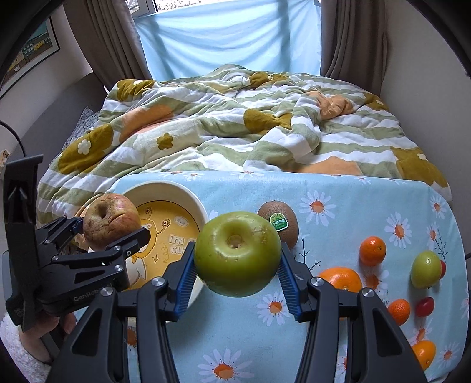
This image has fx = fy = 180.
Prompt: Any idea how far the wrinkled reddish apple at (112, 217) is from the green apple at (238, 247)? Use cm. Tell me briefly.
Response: 13.0 cm or so.

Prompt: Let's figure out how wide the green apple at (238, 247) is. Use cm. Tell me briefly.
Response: 4.6 cm wide.

